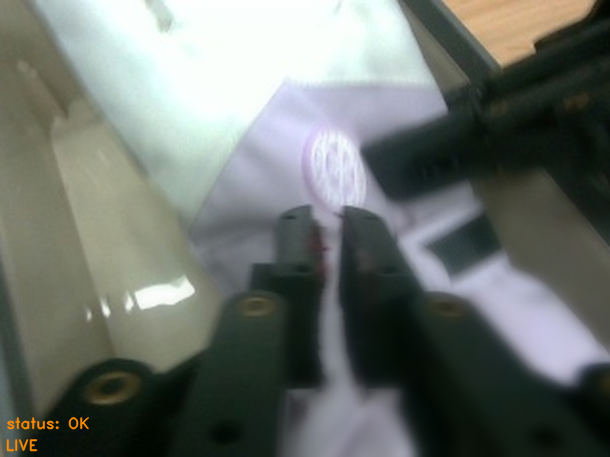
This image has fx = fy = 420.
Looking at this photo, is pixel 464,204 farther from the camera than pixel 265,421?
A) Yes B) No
A
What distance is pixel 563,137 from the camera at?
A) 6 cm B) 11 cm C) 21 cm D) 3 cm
B
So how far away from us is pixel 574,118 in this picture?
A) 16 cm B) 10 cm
B
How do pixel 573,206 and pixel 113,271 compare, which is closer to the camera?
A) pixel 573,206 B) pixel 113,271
A
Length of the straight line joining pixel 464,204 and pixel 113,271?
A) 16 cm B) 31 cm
A
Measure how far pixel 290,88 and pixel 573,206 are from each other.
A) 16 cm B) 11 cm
B
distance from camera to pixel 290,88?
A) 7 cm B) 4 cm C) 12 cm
C
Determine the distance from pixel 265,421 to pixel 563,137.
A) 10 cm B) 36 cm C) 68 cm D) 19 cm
A
